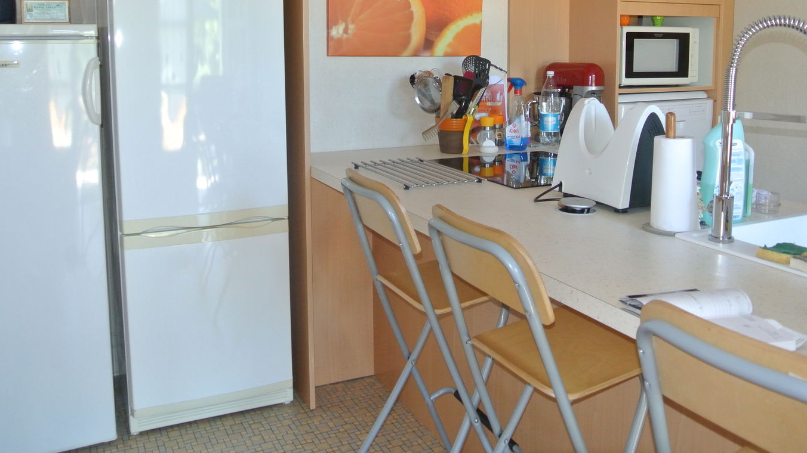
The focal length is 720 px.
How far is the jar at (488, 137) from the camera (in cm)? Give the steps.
Endpoints: (485, 116), (489, 153)
Physical span ~ 15.2 cm
Apparent span = sqrt((489 - 485)**2 + (153 - 116)**2) = 37 px
Distance from the camera = focal length * physical span / apparent span = 720 * 15.2 / 37 = 295.8 cm
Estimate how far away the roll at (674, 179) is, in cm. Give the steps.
Endpoints: (674, 137), (673, 233)
Physical span ~ 21.5 cm
Apparent span = sqrt((674 - 673)**2 + (233 - 137)**2) = 96 px
Distance from the camera = focal length * physical span / apparent span = 720 * 21.5 / 96 = 161.2 cm
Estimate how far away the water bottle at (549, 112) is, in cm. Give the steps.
Endpoints: (550, 70), (550, 145)
Physical span ~ 32.2 cm
Apparent span = 145 - 70 = 75 px
Distance from the camera = focal length * physical span / apparent span = 720 * 32.2 / 75 = 309.1 cm
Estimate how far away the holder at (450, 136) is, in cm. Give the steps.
Endpoints: (452, 118), (452, 154)
Physical span ~ 14.4 cm
Apparent span = 154 - 118 = 36 px
Distance from the camera = focal length * physical span / apparent span = 720 * 14.4 / 36 = 288.0 cm
